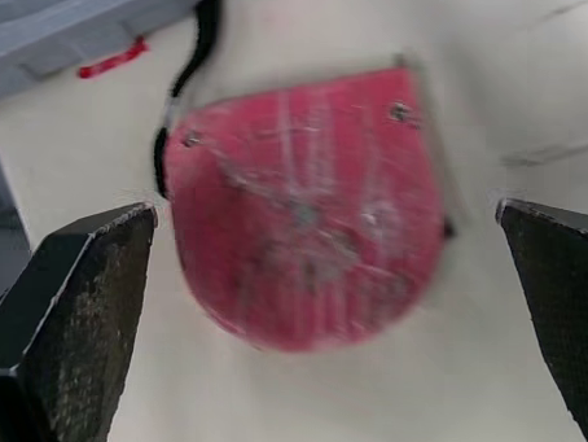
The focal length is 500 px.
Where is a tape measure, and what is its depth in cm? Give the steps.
Pixel: (305, 214)
Opposite edges: (176, 243), (442, 190)
Span in the image = √((442 - 176)² + (243 - 190)²) = 271 px
True span ≈ 5.8 cm
Depth = focal length × true span / span in the image = 500 × 5.8 / 271 = 10.7 cm
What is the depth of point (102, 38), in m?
0.123
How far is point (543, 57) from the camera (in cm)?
12.5
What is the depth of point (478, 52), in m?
0.127
